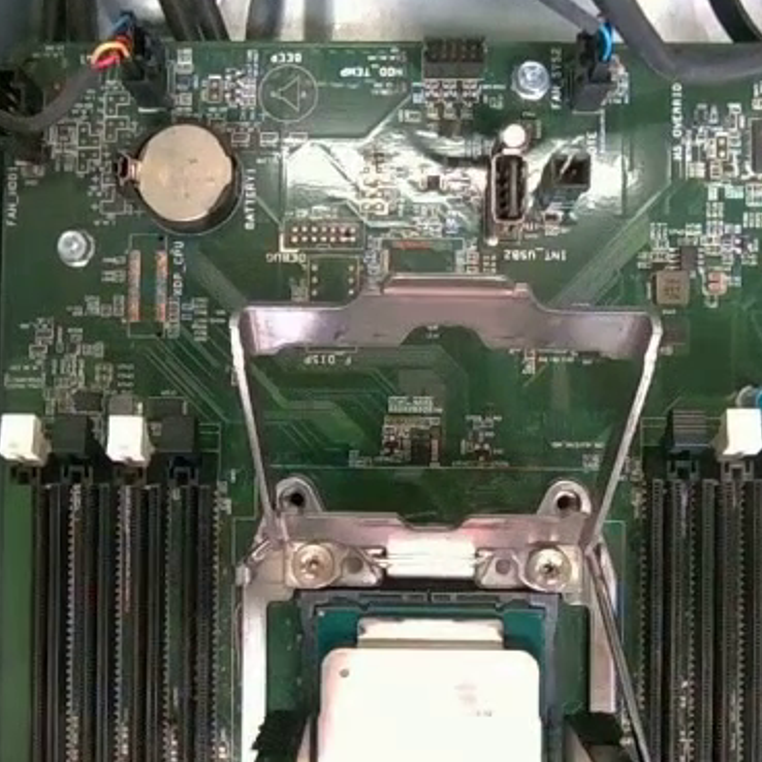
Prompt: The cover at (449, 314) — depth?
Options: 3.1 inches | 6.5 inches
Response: 6.5 inches

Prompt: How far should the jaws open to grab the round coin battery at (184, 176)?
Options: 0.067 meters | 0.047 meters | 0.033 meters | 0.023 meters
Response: 0.023 meters

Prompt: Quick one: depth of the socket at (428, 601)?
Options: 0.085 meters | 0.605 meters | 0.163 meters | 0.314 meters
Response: 0.163 meters

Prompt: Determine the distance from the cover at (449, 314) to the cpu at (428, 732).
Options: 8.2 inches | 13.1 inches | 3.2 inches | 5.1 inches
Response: 3.2 inches

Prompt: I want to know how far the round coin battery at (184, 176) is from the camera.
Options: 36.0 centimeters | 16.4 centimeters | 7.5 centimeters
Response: 16.4 centimeters

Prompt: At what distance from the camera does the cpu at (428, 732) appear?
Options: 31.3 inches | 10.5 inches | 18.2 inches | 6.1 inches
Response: 6.1 inches

